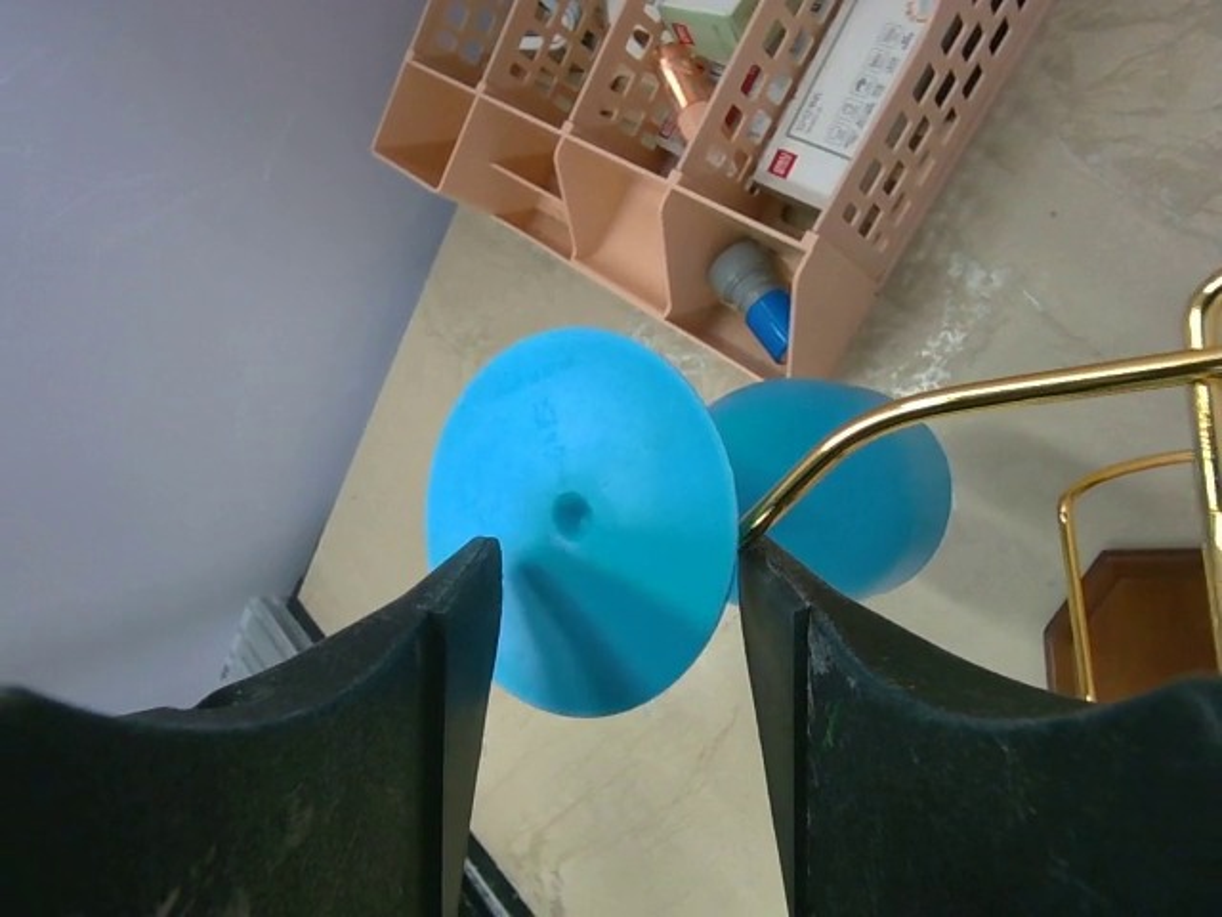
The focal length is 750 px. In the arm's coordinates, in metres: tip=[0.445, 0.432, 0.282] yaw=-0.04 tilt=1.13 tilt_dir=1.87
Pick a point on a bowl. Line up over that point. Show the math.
Bowl: at (869, 488)
Where the gripper would land: (618, 548)
Error right in the image ≈ 0.022 m
Error up in the image ≈ 0.018 m
Image right, in the arm's axes = (cos(yaw), sin(yaw)) = (cos(-0.04), sin(-0.04)) = (0.999, -0.040)
Image up, in the arm's axes = (-sin(yaw), cos(yaw)) = (0.040, 0.999)
Move = error right · image right + error up · image up = 0.022 · (0.999, -0.040) + 0.018 · (0.040, 0.999) = (0.023, 0.017) m
Target = tip + move = (0.445, 0.432) + (0.023, 0.017) = (0.468, 0.449) m
Length of the move = √(0.023² + 0.017²) = 0.029 m
Lined up to begin with (within 0.02 m)? 0.029 ≥ 0.02, so no
